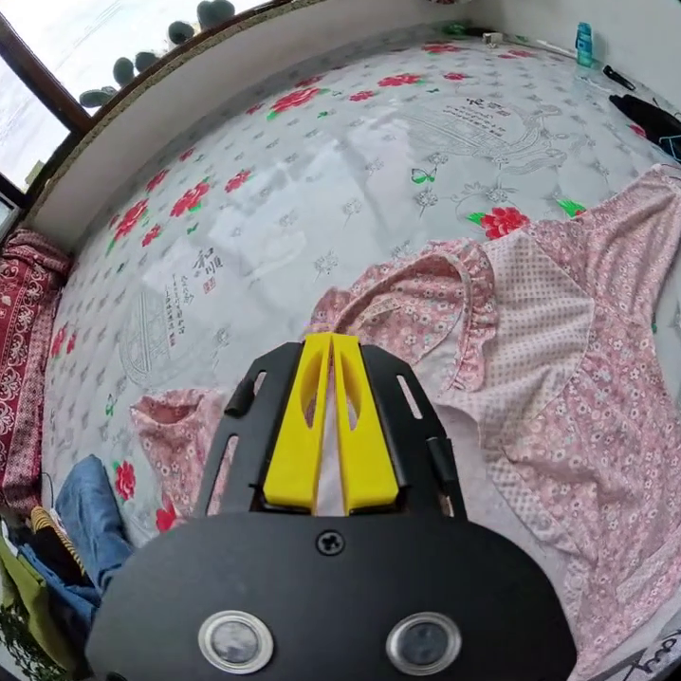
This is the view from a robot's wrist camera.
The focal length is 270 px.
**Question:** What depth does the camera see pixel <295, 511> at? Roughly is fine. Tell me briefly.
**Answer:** I'd say 6cm.

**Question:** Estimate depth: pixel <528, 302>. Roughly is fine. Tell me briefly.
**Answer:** I'd say 24cm.

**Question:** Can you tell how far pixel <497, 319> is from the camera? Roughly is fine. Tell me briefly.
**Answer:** It's 24cm away.

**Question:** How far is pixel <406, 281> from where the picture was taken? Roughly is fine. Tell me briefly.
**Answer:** I'd say 29cm.

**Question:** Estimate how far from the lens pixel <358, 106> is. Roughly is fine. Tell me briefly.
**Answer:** Looks like 50cm.

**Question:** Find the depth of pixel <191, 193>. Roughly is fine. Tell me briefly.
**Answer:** 57cm.

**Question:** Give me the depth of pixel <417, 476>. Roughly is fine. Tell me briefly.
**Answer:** Roughly 7cm from the viewpoint.

